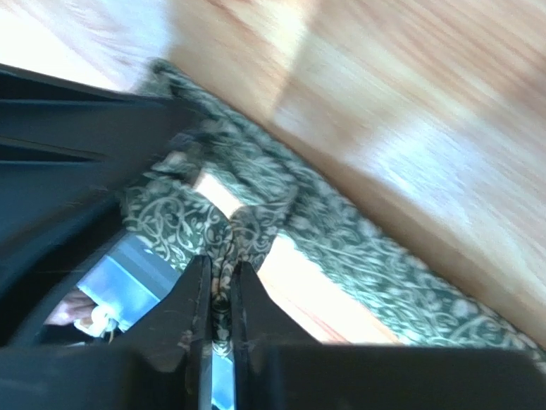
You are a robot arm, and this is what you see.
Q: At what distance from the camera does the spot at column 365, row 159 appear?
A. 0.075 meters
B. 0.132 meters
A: B. 0.132 meters
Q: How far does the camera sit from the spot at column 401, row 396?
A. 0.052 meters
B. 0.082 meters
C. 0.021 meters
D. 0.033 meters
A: D. 0.033 meters
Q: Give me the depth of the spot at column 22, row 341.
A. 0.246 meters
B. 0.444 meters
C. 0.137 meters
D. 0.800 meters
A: C. 0.137 meters
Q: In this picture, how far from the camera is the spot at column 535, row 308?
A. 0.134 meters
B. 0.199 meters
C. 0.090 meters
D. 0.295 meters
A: A. 0.134 meters
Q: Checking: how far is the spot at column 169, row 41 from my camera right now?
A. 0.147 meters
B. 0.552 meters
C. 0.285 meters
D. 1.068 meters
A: A. 0.147 meters
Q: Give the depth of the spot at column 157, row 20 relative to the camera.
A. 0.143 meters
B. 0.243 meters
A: A. 0.143 meters
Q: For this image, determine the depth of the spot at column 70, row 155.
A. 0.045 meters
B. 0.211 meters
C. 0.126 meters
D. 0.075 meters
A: C. 0.126 meters
